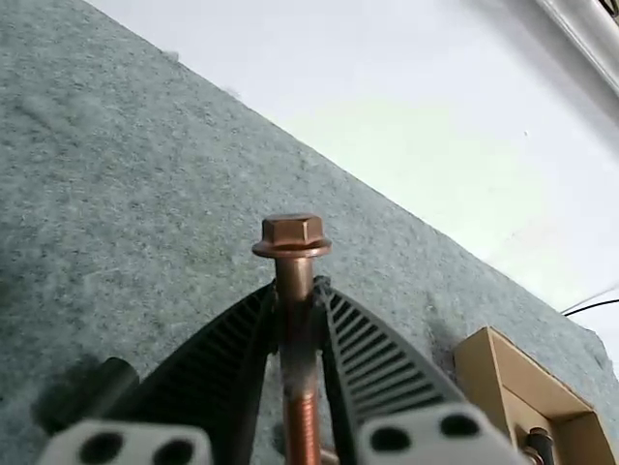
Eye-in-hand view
I want to know how far pixel (463,28) is from the copper bolt seen at (297,350). (in cm) Answer: 38.4 centimetres
I need the actual distance from pixel (570,319) to pixel (569,227), not the on-screen one. (in cm) Answer: 20.0 centimetres
From this vantage point, how far off is the copper bolt seen at (297,350) (cm)? Answer: 11.2 centimetres
